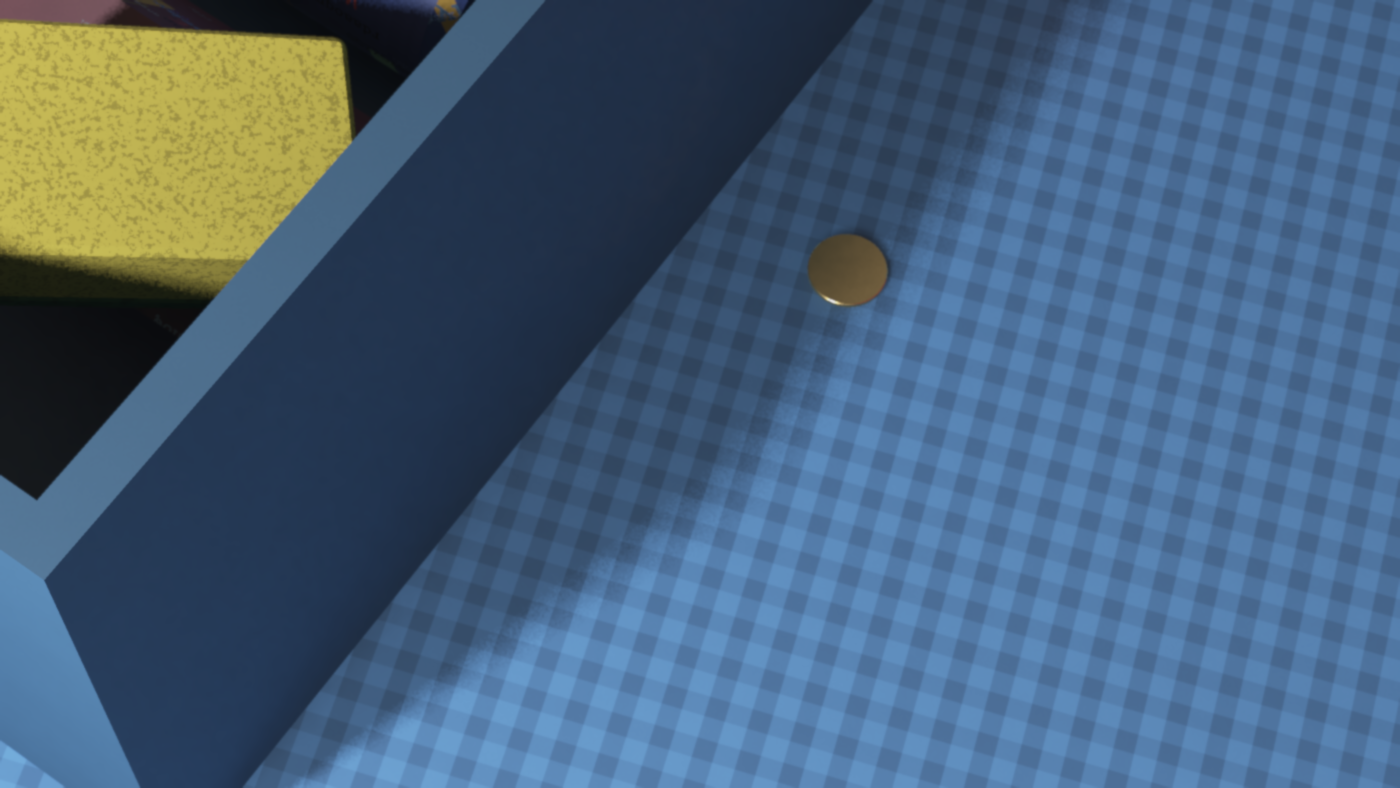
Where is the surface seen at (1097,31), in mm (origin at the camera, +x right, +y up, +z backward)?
(129, 118, -915)

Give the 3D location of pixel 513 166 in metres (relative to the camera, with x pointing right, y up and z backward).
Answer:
(-0.046, 0.056, -0.698)

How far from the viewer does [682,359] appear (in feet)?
2.818

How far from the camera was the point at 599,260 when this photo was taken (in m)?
0.811

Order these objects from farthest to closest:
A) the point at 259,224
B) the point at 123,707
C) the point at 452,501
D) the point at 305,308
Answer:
the point at 452,501 → the point at 259,224 → the point at 123,707 → the point at 305,308

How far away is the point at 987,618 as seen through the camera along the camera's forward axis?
0.827 m

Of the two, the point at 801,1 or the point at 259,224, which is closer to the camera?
the point at 259,224

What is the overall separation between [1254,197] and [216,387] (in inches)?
15.81

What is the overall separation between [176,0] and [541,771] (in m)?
0.255

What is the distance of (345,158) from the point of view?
2.074 feet

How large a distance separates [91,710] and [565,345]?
0.209m

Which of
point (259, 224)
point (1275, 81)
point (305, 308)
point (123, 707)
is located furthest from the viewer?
point (1275, 81)

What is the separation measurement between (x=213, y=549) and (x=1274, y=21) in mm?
425

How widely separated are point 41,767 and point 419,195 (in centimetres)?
23.8

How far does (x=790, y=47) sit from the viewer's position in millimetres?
861

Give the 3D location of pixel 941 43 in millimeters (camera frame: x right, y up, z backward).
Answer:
(78, 113, -911)

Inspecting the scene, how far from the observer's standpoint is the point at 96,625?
24.69 inches

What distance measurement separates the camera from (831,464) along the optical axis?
846 millimetres

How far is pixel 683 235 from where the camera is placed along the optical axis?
0.876 metres

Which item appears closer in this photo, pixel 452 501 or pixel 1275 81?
pixel 452 501

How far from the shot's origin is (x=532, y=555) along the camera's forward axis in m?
0.830

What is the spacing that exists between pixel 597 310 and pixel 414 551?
0.298 feet
